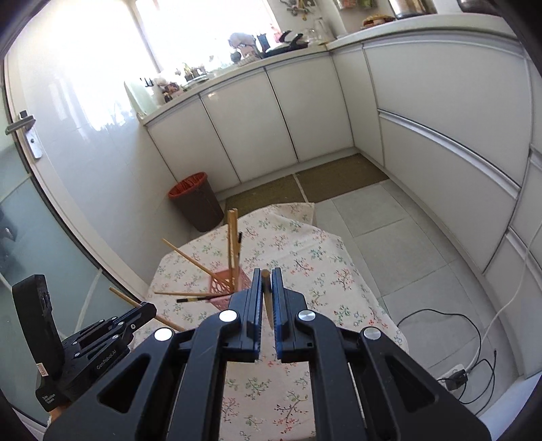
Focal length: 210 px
[INFO] the surface at <305, 211> z-depth: 28.4 inches
[INFO] estimated depth of the surface at <175, 74>: 51.2 inches
[INFO] farther item, the surface at <261, 385> vs the surface at <443, 245>: the surface at <443, 245>
[INFO] depth of the surface at <108, 279>: 19.5 inches
[INFO] the surface at <261, 385> → the surface at <175, 74> length: 78.8 inches
[INFO] est. distance the surface at <362, 177> to the surface at <146, 200>: 47.1 inches
